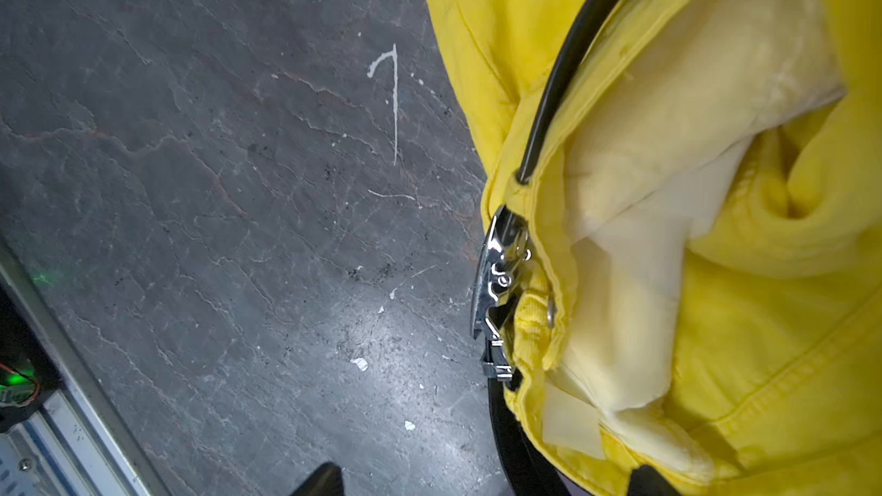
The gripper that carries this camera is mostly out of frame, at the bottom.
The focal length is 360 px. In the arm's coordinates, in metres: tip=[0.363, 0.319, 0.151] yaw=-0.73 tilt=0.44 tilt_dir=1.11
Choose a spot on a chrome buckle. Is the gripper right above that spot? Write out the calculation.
Chrome buckle: at (504, 249)
Spot straight below the gripper: (515, 375)
Gap right in the image ≈ -0.004 m
Gap up in the image ≈ 0.058 m
Image right, in the arm's axes = (cos(yaw), sin(yaw)) = (cos(-0.73), sin(-0.73)) = (0.745, -0.667)
Image up, in the arm's axes = (-sin(yaw), cos(yaw)) = (0.667, 0.745)
Move = gap right × image right + gap up × image up = -0.004 × (0.745, -0.667) + 0.058 × (0.667, 0.745) = (0.036, 0.046) m
New position = tip + move = (0.363, 0.319) + (0.036, 0.046) = (0.399, 0.365) m
Distance to move = √(0.036² + 0.046²) = 0.058 m
Lined up (within 0.02 m)? 0.058 ≥ 0.02, so no
